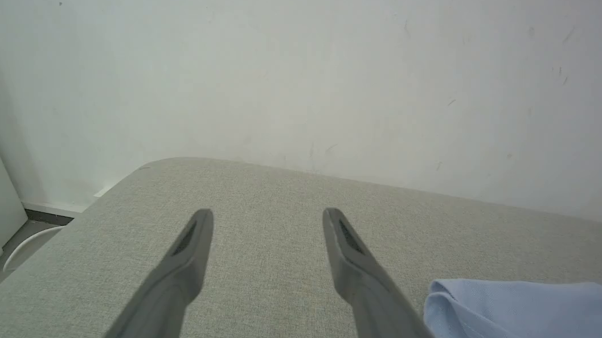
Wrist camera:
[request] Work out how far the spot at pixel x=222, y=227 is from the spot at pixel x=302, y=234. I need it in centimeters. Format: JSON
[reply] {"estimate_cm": 9.0}
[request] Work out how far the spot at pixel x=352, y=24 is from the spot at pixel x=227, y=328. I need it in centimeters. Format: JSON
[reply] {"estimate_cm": 48.8}
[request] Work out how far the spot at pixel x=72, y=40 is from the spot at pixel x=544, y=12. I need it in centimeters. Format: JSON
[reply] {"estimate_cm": 85.6}
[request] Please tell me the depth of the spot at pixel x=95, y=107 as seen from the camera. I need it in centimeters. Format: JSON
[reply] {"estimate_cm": 60.4}
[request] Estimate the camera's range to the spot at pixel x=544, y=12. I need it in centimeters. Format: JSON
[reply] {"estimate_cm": 46.1}
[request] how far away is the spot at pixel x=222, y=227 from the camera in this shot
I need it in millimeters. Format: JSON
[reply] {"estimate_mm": 308}
